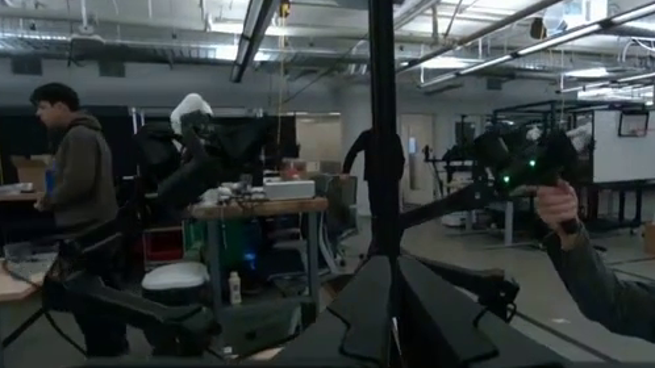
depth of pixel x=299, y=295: 116.6 in
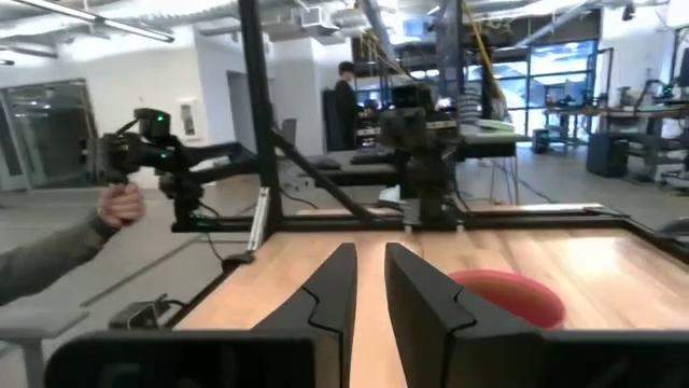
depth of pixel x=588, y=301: 17.8 in
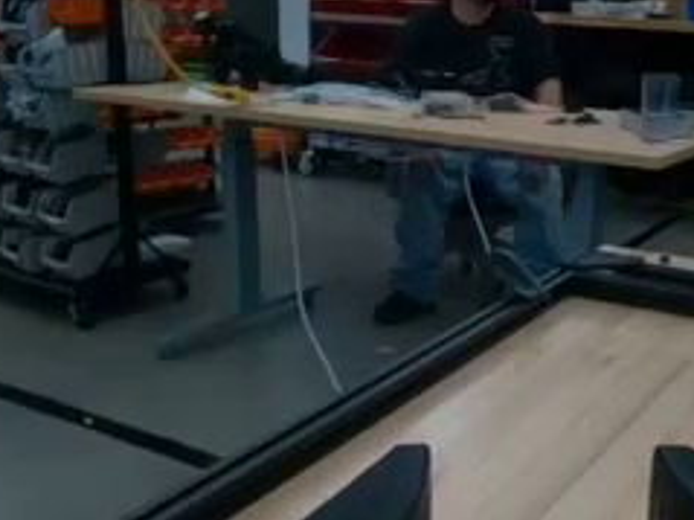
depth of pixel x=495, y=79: 115.2 in
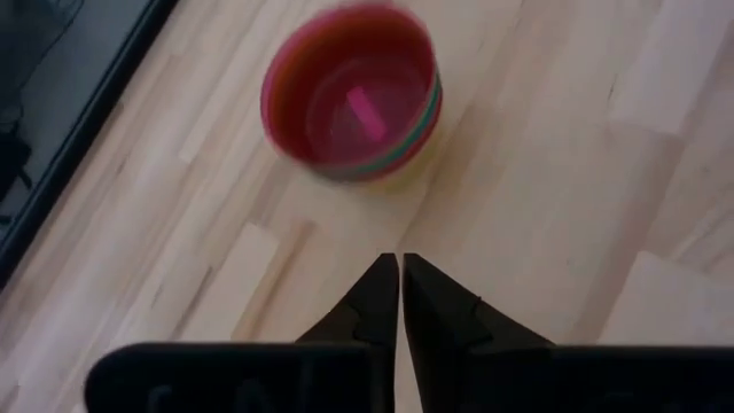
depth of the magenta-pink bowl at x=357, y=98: 11.0 in
